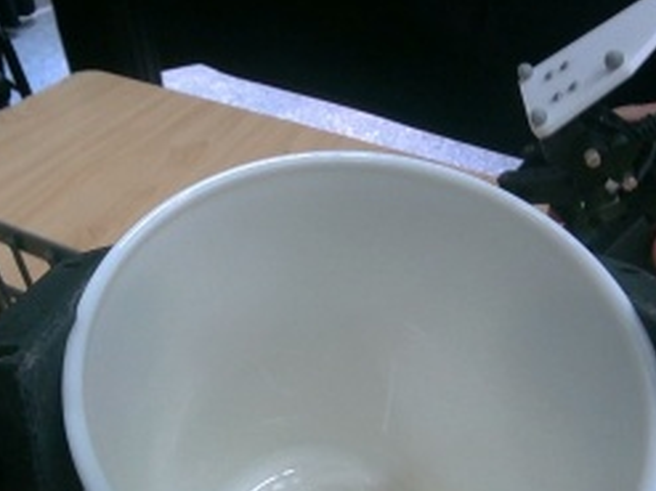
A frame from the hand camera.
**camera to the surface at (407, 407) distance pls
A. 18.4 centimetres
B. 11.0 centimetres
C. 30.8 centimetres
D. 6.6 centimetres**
B

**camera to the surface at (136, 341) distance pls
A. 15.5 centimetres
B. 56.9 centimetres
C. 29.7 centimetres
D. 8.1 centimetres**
D

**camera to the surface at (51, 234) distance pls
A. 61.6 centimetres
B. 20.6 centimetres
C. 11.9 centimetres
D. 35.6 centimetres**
D

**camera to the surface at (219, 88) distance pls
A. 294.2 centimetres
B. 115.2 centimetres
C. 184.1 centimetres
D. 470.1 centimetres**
C

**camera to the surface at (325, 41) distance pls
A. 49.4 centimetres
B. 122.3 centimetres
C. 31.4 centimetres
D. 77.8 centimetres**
B

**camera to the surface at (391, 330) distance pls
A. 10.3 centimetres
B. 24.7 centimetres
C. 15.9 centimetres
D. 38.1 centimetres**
A

